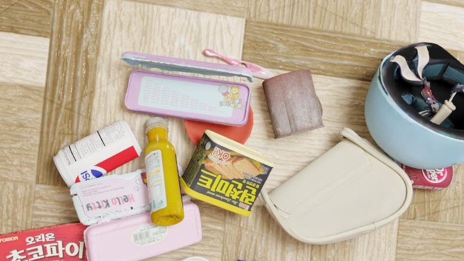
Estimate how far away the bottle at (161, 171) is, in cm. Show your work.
Edges: (155, 117), (168, 225)
Real size ≈ 18.1 cm
Size in the image = √((168 - 155)² + (225 - 117)²) = 109 px
Focal length ≈ 550 px
Distance from the camera = focal length × real size / size in the image = 550 × 18.1 / 109 = 91.3 cm
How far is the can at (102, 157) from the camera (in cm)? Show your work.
Edges: (59, 174), (134, 136)
Real size ≈ 14.1 cm
Size in the image = √((134 - 59)² + (174 - 136)²) = 84 px
Distance from the camera = focal length × real size / size in the image = 550 × 14.1 / 84 = 92.3 cm
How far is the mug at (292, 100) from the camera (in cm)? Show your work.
Edges: (286, 72), (301, 132)
Real size ≈ 11.0 cm
Size in the image = √((301 - 286)² + (132 - 72)²) = 62 px
Distance from the camera = focal length × real size / size in the image = 550 × 11.0 / 62 = 97.6 cm
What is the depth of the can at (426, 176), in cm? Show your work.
Edges: (400, 166), (453, 169)
Real size ≈ 9.8 cm
Size in the image = √((453 - 400)² + (169 - 166)²) = 53 px
Distance from the camera = focal length × real size / size in the image = 550 × 9.8 / 53 = 101.7 cm
